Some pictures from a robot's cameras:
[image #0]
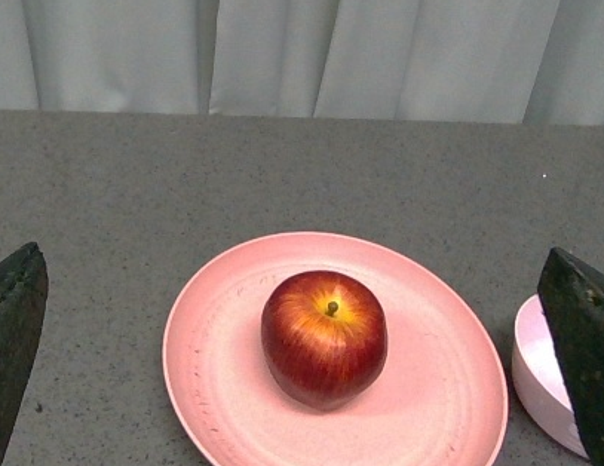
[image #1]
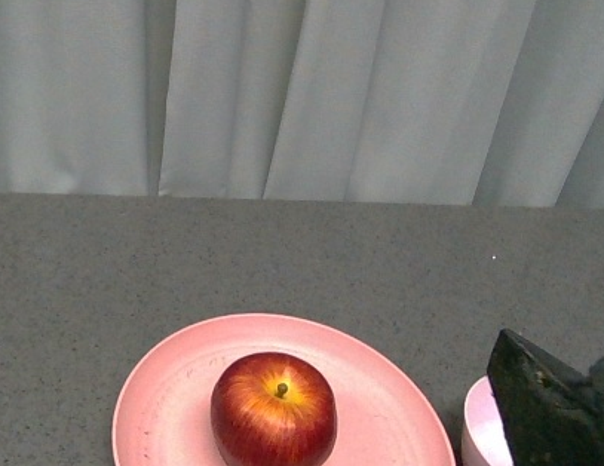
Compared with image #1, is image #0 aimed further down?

yes

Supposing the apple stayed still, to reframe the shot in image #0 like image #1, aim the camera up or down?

up

